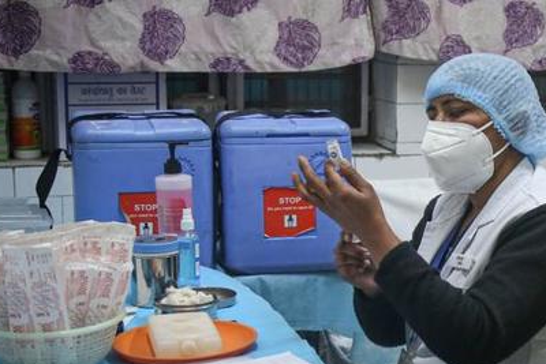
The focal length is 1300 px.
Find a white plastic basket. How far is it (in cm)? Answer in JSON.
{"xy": [52, 349], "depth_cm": 234.0}
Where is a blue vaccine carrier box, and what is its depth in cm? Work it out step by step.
Pixel: (273, 192)
Edges: (272, 271), (276, 115)
Size in pixels = √((276 − 272)² + (271 − 115)²) = 156 px
Physical size ≈ 41.8 cm
Distance = focal length × physical size / size in pixels = 1300 × 41.8 / 156 = 348.3 cm
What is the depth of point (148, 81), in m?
4.170
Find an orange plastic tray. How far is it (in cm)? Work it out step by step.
Pixel: (146, 356)
Edges: (113, 349), (255, 338)
Size in pixels = √((255 − 113)² + (349 − 338)²) = 142 px
Physical size ≈ 28.0 cm
Distance = focal length × physical size / size in pixels = 1300 × 28.0 / 142 = 256.3 cm
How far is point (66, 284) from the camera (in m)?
2.315
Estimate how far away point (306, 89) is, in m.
4.528
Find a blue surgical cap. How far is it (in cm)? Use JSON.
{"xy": [498, 98], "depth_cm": 250.6}
